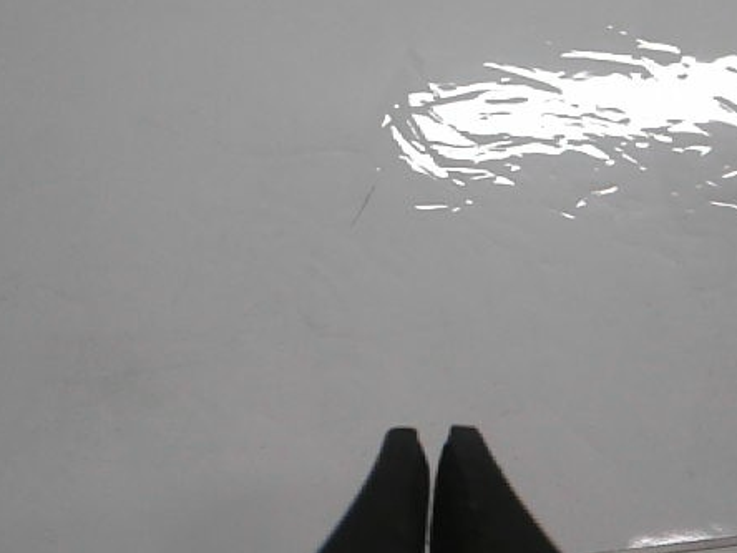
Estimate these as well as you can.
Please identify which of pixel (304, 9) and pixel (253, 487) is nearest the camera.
pixel (253, 487)
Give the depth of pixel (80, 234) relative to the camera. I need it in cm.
29.2
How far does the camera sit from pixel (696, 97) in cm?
30.1
